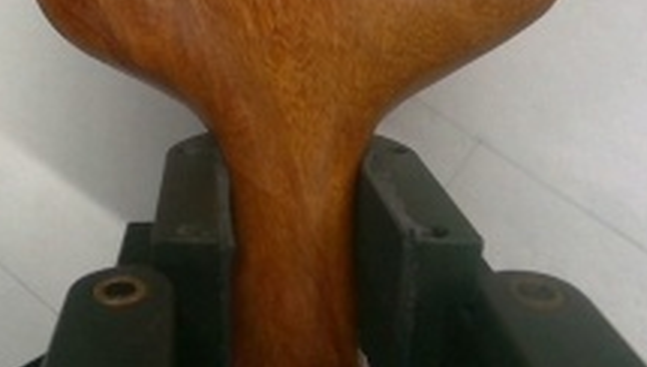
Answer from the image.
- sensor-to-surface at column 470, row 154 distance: 160 millimeters
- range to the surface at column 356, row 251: 91 millimeters
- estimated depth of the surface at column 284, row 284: 85 millimeters
